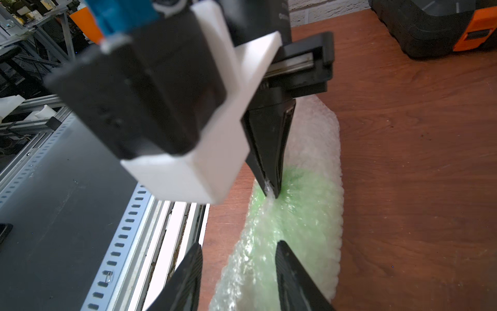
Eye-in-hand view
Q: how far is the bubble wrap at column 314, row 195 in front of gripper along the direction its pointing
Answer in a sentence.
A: Depth-wise, along the approach, the bubble wrap at column 314, row 195 lies in front of the fingers by 2.3 in.
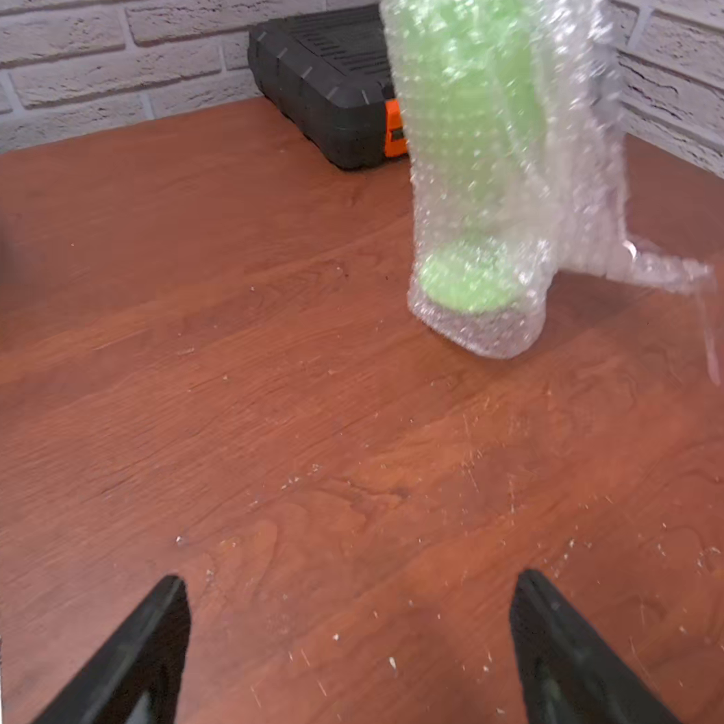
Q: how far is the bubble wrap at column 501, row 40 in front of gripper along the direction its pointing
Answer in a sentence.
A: Depth-wise, along the approach, the bubble wrap at column 501, row 40 lies in front of the fingers by 6.2 in.
